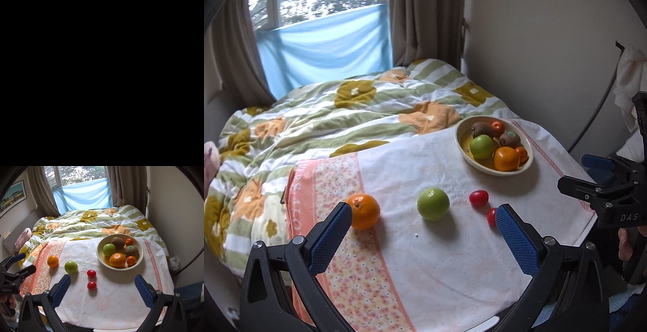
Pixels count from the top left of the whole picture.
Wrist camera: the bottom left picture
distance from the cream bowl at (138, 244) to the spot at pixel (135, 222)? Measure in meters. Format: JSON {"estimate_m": 0.638}
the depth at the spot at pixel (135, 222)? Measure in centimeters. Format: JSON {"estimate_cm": 81.3}
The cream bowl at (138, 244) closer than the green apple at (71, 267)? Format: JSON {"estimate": false}
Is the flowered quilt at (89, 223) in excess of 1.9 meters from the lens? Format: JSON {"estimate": false}
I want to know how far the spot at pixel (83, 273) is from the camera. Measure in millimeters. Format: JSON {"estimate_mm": 298}
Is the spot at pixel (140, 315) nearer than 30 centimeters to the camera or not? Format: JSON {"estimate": true}
